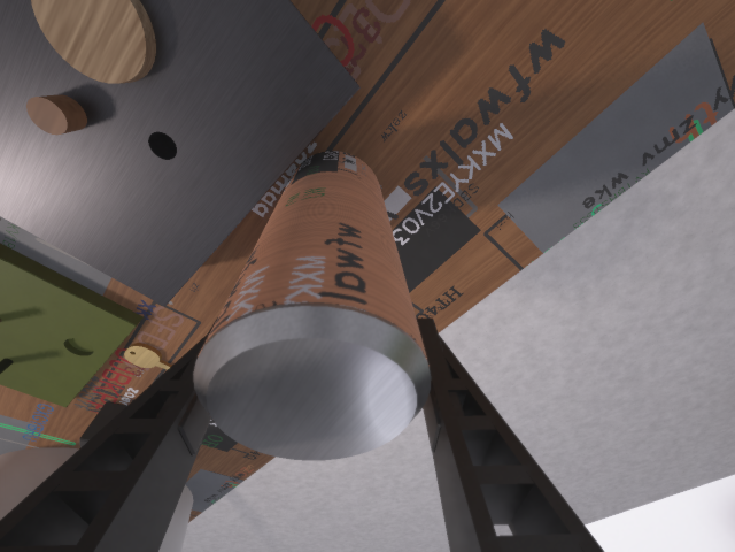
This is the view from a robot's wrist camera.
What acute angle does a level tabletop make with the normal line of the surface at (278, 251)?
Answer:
0 degrees
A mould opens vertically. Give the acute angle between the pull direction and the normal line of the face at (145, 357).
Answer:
0 degrees
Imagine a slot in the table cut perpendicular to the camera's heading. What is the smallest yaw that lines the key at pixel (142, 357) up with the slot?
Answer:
47 degrees
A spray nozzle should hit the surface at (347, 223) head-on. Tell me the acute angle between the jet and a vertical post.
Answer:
90 degrees
